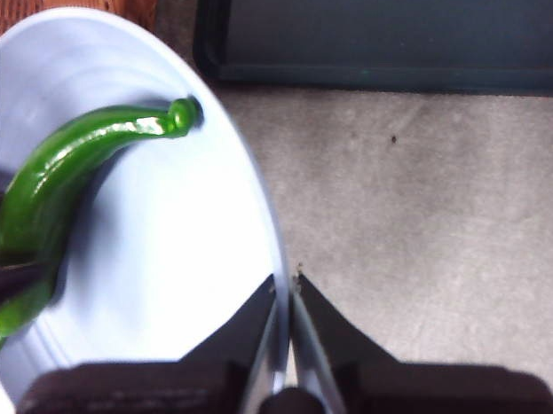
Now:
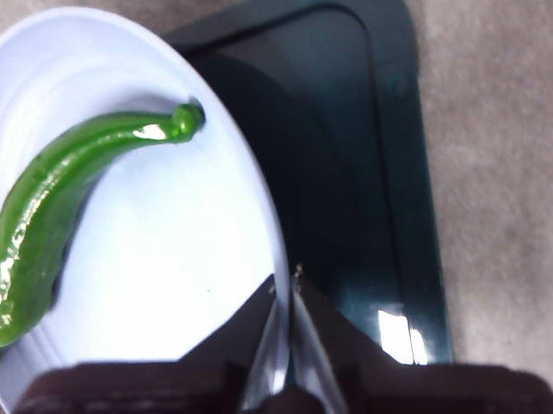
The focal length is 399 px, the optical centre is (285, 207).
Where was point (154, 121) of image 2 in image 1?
moved
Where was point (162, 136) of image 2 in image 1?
moved
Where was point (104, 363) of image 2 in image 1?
on the gripper
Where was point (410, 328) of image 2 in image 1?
out of view
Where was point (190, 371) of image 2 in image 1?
on the gripper
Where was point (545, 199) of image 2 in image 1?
out of view
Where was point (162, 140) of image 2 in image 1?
moved
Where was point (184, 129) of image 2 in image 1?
moved
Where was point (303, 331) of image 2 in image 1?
on the gripper
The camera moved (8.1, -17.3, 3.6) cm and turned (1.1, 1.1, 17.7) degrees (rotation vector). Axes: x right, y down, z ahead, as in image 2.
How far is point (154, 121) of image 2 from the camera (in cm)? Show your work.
In image 1: it moved, so can't triangulate
Estimated depth ≈ 14.7 cm
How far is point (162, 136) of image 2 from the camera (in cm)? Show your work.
In image 1: it moved, so can't triangulate
Estimated depth ≈ 14.7 cm
